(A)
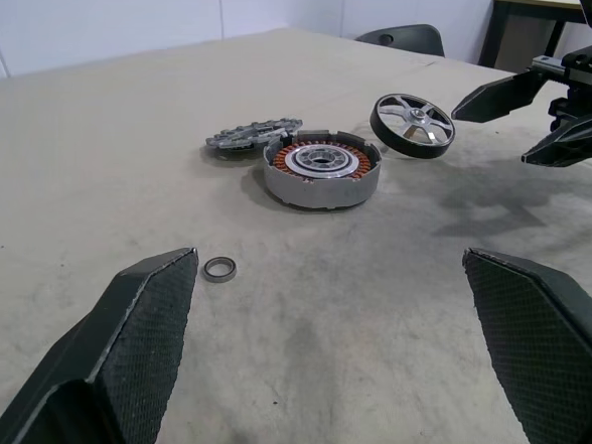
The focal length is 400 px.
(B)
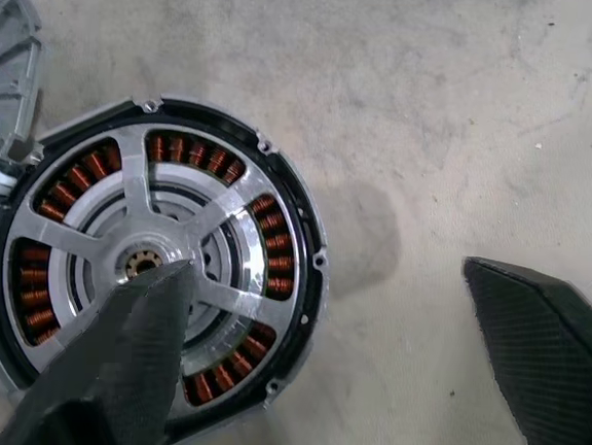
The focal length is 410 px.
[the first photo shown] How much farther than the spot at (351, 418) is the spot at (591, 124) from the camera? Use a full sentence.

From the camera, the spot at (591, 124) is more distant than the spot at (351, 418) by 71 millimeters.

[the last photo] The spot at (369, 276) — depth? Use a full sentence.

The spot at (369, 276) sits 130 millimeters from the camera.

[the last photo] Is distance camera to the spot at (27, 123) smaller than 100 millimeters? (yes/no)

No.

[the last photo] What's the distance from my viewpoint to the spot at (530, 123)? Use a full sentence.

The spot at (530, 123) has a depth from the camera of 138 millimeters.

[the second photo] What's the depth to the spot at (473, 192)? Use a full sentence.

The image puts the spot at (473, 192) at a depth of 135 millimeters.

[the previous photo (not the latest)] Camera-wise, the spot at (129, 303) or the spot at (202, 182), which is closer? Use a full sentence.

The nearer to the camera, of the spot at (129, 303) and the spot at (202, 182), is the spot at (129, 303).

